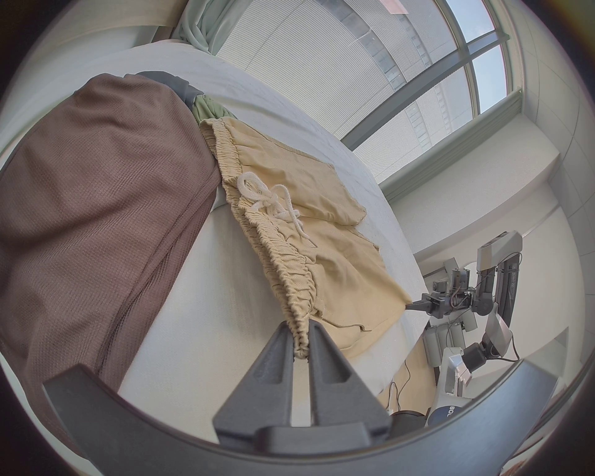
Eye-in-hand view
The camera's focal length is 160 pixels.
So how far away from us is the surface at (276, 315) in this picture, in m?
0.177
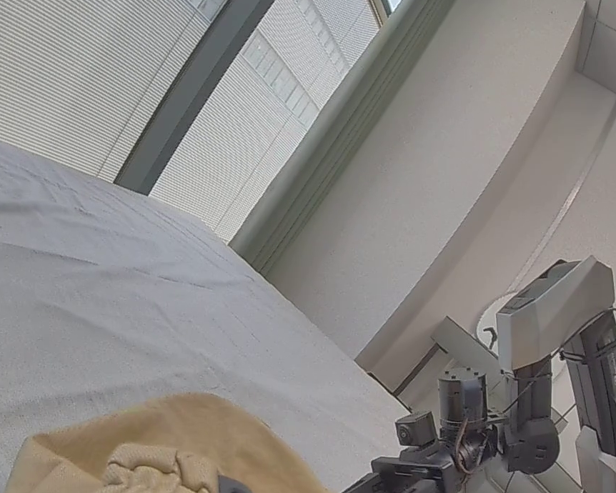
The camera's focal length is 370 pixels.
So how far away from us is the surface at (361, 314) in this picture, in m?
2.170
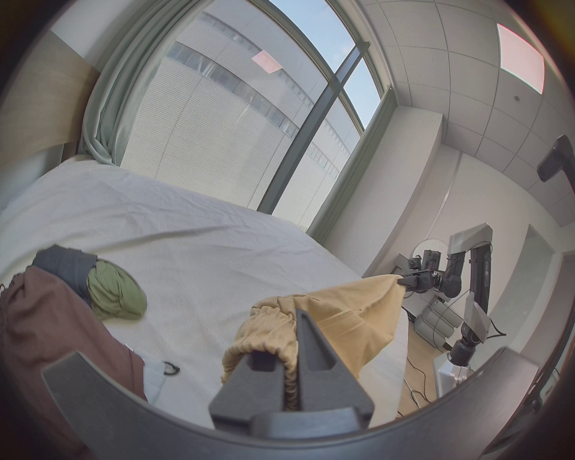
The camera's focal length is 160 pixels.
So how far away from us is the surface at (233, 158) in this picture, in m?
1.207
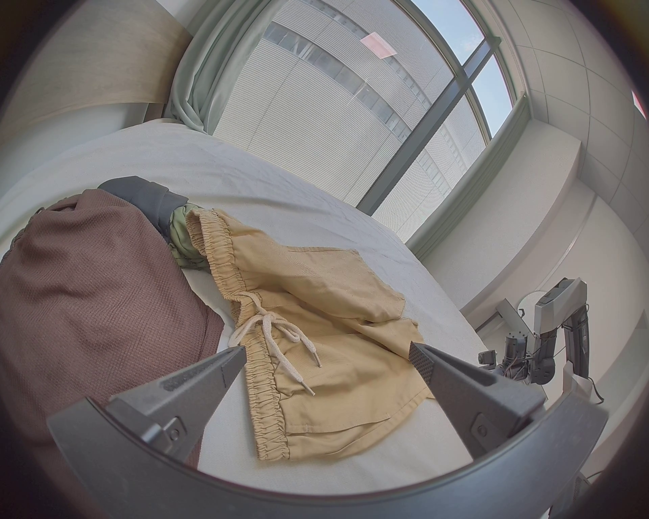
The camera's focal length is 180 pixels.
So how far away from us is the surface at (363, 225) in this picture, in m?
1.014
